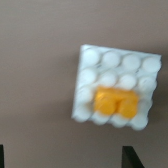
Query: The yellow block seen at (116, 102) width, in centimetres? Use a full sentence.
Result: The yellow block seen at (116, 102) is roughly 4.1cm across.
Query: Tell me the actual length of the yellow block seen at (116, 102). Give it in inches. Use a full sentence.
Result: Measured along its longest side, the yellow block seen at (116, 102) is about 2.5in.
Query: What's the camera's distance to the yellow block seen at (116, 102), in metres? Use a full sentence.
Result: Seen from the camera, the yellow block seen at (116, 102) lies at a depth of 0.296m.
